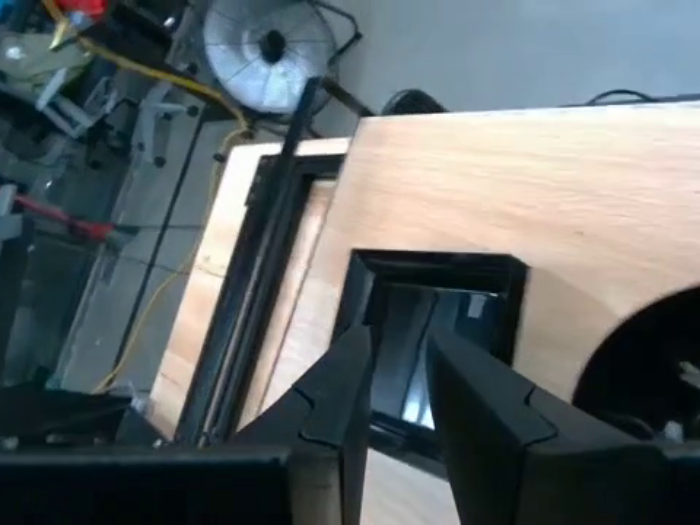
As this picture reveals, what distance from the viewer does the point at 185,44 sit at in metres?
2.900

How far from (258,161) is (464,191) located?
397 millimetres

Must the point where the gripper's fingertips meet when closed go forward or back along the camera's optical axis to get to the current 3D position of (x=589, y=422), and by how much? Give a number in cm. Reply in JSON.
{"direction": "back", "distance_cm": 4.7}

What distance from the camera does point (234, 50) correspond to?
1.663m

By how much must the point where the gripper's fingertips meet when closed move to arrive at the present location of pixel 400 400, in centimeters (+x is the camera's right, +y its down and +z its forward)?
(0.3, 2.5, 3.9)

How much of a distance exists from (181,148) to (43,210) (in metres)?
1.001

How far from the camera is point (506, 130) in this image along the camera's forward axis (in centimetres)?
16.4

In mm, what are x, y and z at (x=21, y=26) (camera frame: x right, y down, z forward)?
(-1825, -1307, 2623)

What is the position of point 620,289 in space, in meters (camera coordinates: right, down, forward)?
(0.072, 0.007, 0.124)

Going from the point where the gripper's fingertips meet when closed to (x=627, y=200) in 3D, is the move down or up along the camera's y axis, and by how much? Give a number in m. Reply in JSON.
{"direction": "up", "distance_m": 0.036}

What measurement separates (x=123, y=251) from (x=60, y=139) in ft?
2.861

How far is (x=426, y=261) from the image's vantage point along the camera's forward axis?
152mm

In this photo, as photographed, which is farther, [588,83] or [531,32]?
[531,32]

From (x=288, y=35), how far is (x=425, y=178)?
1.753 metres

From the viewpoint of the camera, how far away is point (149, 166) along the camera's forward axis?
9.949 feet

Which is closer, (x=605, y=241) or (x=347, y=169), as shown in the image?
(x=605, y=241)

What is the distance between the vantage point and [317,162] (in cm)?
46.2

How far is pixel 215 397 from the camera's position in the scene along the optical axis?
470 millimetres

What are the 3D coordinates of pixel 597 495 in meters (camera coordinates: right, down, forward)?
(0.023, 0.022, 0.043)

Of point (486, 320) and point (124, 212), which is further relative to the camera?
point (124, 212)

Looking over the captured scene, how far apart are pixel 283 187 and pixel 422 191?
1.044 feet

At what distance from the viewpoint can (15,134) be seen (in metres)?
2.897

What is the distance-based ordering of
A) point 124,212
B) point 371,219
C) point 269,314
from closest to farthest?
point 371,219
point 269,314
point 124,212

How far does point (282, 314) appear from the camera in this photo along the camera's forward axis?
1.505ft

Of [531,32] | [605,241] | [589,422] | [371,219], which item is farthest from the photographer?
[531,32]

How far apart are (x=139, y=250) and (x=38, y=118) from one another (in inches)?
39.58

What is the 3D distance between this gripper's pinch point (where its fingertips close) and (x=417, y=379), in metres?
0.042
